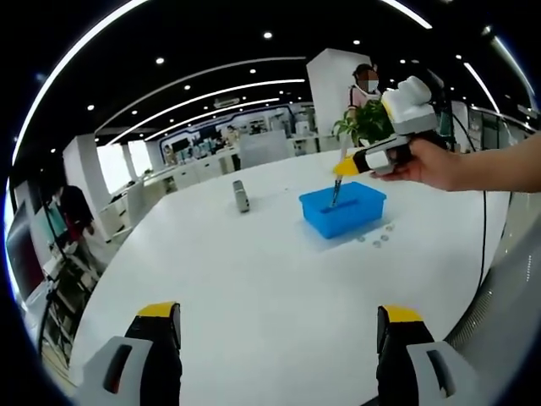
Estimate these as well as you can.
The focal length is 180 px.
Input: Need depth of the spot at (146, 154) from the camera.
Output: 4252 millimetres
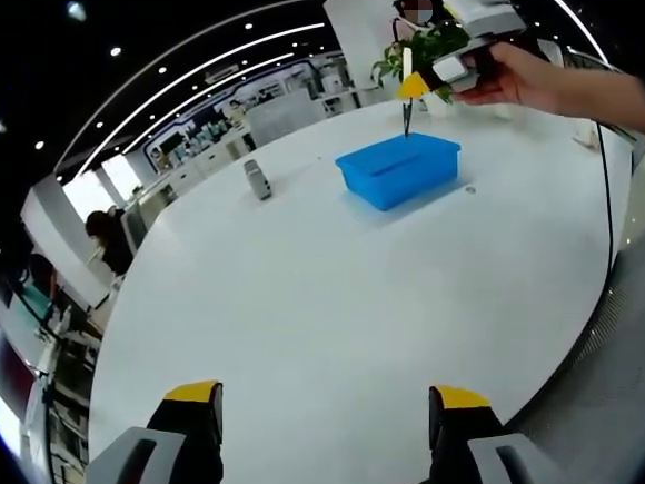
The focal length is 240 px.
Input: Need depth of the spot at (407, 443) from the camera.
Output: 108 millimetres
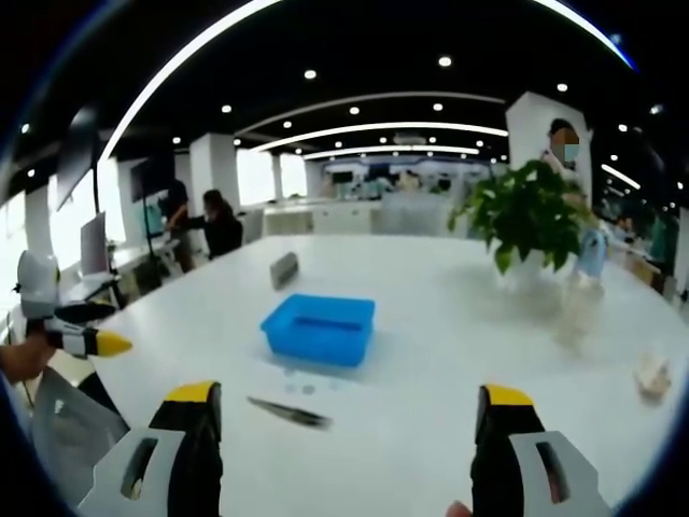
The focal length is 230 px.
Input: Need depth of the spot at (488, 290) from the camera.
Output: 509 millimetres
